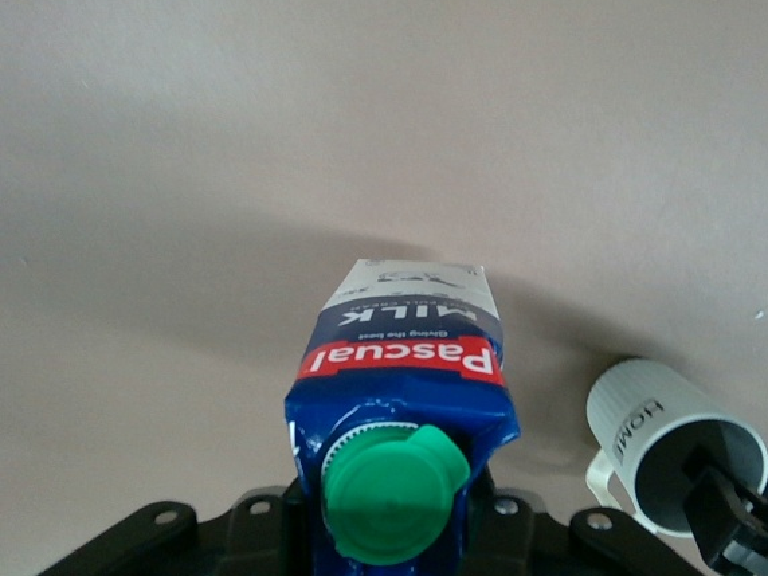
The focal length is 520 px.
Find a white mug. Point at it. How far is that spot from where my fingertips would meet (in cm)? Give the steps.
Where the fingertips would meet: pixel (401, 485), depth ≈ 16.4 cm
White mug: pixel (651, 418), depth ≈ 30.4 cm
Forward = object depth − fingertip depth = 30.4 − 16.4 = 14.0 cm
Right of the fingertips ≈ 13.8 cm
Down from the fingertips ≈ 1.3 cm
Distance = √(forward² + right² + down²) = √(14.0² + 13.8² + 1.3²) = 19.7 cm
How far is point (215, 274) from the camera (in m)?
0.35
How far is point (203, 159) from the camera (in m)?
0.34
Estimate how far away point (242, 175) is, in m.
0.34
